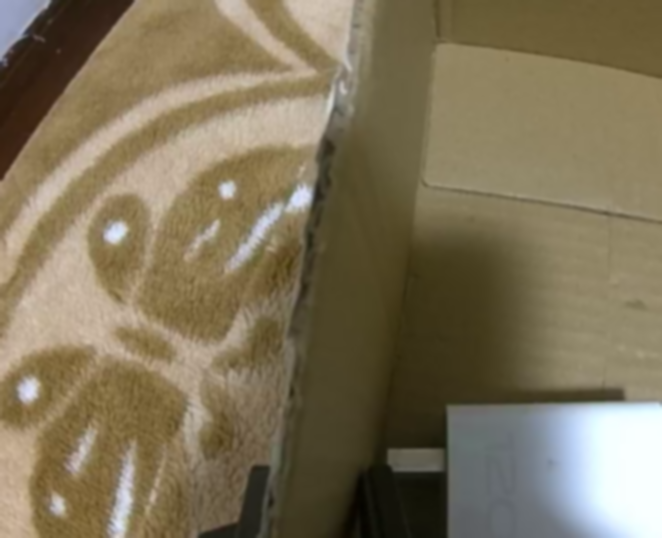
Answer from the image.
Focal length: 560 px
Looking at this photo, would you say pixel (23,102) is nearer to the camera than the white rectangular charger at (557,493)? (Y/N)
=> N
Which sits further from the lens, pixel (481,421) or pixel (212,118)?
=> Pixel (212,118)
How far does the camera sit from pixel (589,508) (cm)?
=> Around 11.8 centimeters
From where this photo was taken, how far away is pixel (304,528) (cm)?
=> Around 7.5 centimeters
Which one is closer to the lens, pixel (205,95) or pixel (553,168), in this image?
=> Pixel (553,168)
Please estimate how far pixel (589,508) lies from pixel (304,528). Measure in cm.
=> Around 8.3 centimeters
